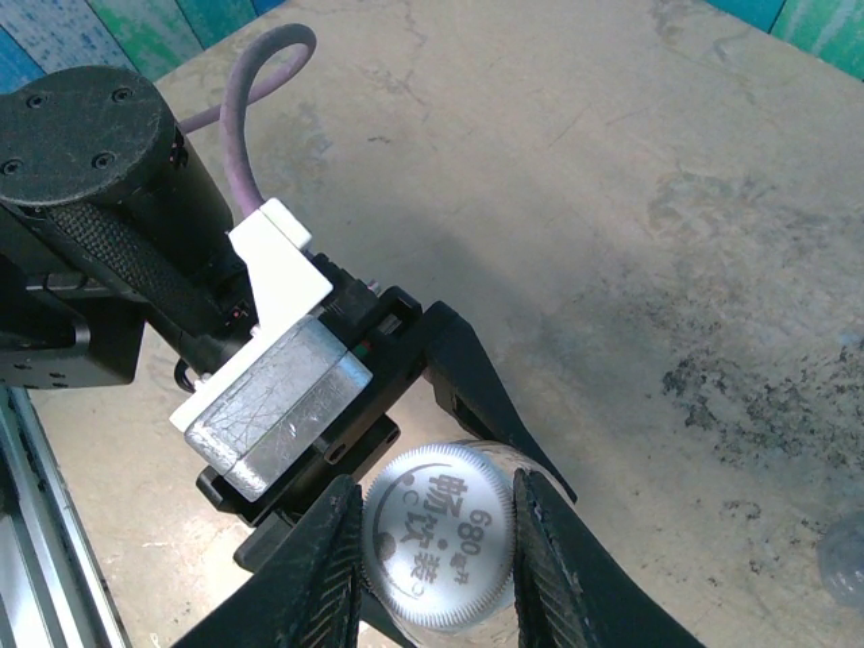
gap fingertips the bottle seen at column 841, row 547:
33.3 cm
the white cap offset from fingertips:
0.0 cm left / 0.2 cm down / 0.6 cm back
